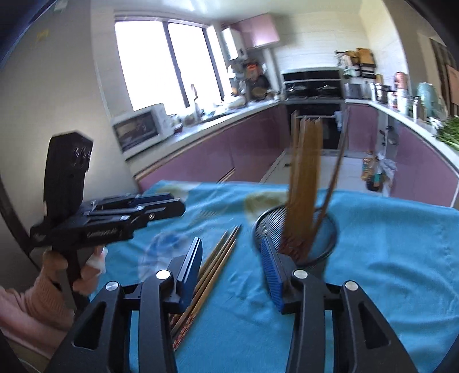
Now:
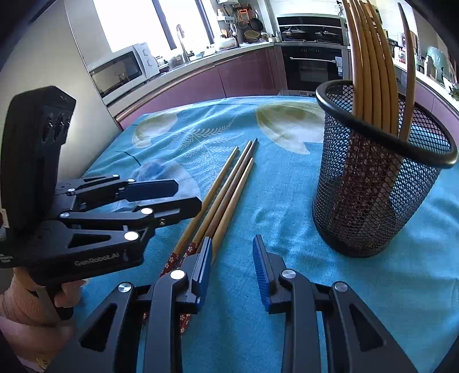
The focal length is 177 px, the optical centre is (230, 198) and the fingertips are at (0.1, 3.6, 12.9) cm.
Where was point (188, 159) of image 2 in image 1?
[194, 235]
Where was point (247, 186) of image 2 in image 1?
[229, 259]
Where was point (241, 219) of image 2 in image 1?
[223, 279]
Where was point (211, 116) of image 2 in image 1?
[213, 200]
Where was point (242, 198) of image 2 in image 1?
[225, 266]
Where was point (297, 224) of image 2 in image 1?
[253, 283]
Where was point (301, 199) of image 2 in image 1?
[259, 269]
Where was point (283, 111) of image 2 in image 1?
[263, 201]
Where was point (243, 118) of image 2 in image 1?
[234, 205]
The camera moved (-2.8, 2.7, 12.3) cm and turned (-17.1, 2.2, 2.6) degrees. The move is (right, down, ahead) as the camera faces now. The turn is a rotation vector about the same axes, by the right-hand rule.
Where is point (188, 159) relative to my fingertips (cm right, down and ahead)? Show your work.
Same point in image 1: (194, 235)
Lens distortion: too large to triangulate
Depth by eye: about 23.8 cm
Right of the camera: about -6.0 cm
Down from the camera: about -5.5 cm
From the fingertips = (right, down, depth) - fingertips = (-6.0, -5.5, 23.8) - (0.1, 3.6, 12.9) = (-6.1, -9.1, 10.9) cm
Would closing now pinch that exact spot? no
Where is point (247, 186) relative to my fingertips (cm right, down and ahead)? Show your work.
Same point in image 1: (229, 259)
Lens distortion: small
Without the rotation = (229, 259) rotated by (17.1, -2.2, -2.6) degrees = (224, 204)
Shift in x = 224 - 247 = -23 px
Pixels from centre = 224 - 230 = -6 px
Depth = (focal length * move right - pixels from centre * move ahead) / shift = (177 * (-2.8) - (-6) * 12.3) / (-23) = (-495.6 - (-73.8)) / (-23) = -421.8 / (-23) = 18.3 cm
Right of the camera = (x - centre x) * depth / focal length = (247 - 230) * 18.3 / 177 = 1.8 cm
Down from the camera = (y - centre y) * depth / focal length = (186 - 198) * 18.3 / 177 = -1.2 cm
From the fingertips = (right, down, depth) - fingertips = (1.8, -1.2, 18.3) - (0.1, 3.6, 12.9) = (1.7, -4.8, 5.4) cm
Would closing now pinch that exact spot? no
